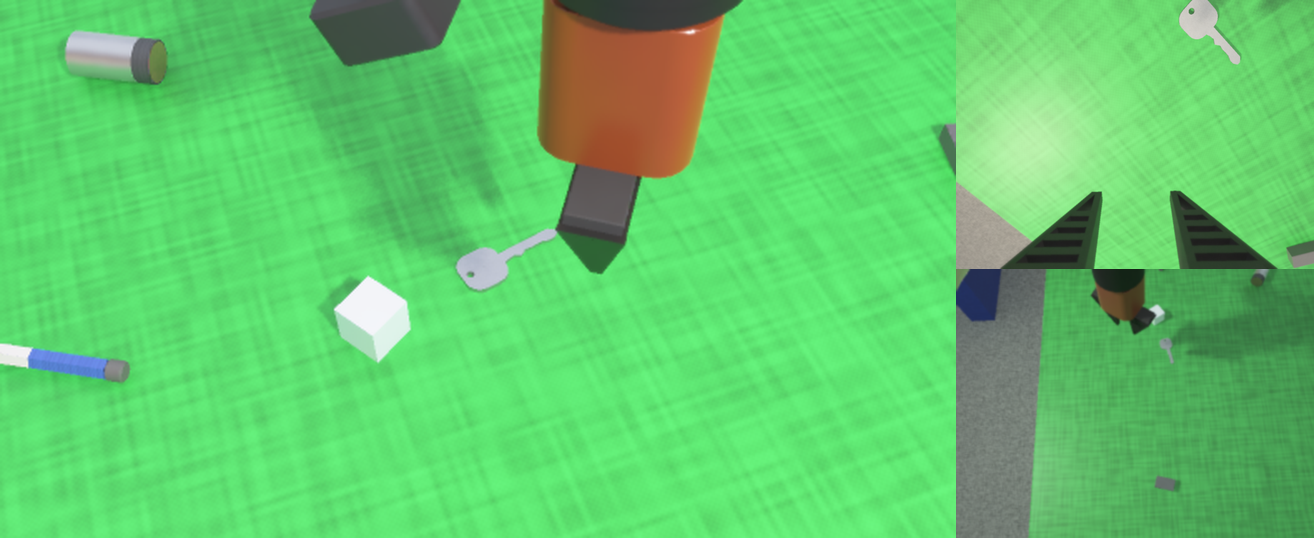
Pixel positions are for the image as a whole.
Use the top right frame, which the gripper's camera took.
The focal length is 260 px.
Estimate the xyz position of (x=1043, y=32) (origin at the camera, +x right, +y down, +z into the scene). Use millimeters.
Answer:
(-64, -71, 181)

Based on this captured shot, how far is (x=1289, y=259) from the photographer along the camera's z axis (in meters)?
0.283

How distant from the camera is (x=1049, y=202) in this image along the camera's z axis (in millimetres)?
249

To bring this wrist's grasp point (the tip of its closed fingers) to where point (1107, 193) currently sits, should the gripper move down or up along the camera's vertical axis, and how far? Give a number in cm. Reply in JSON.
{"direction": "down", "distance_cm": 3.0}

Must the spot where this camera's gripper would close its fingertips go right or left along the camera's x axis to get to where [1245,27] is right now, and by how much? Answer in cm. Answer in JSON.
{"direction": "right", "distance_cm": 7.7}

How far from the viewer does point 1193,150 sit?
22.5 centimetres

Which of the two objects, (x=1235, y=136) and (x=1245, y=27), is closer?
(x=1245, y=27)

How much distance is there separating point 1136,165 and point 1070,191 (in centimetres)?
6.9

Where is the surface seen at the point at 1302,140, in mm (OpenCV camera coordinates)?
(144, 5, 222)

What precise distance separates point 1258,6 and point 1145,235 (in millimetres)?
227

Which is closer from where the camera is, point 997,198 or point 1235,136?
point 1235,136

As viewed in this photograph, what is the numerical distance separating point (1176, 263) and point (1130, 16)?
0.844ft

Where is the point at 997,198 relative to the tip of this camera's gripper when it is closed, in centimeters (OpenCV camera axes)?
(-13.2, 3.5, 13.6)

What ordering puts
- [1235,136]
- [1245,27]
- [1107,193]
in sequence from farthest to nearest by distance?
1. [1107,193]
2. [1235,136]
3. [1245,27]

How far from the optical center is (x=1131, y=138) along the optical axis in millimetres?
219

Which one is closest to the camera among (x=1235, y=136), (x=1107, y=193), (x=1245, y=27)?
(x=1245, y=27)

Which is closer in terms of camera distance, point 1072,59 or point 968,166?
point 1072,59

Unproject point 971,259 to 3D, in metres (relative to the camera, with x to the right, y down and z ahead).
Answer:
(-1.047, 0.796, 1.650)

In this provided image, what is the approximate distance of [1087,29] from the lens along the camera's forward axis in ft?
0.593

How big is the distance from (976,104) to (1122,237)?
0.186m

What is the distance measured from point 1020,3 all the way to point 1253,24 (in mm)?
160

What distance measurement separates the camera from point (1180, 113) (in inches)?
8.26

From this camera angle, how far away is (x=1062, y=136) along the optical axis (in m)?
0.218

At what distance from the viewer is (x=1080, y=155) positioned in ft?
0.741

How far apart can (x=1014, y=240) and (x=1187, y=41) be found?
5.745 ft

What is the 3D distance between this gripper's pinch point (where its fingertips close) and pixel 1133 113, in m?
0.107

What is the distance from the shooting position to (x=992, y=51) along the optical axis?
0.186 meters
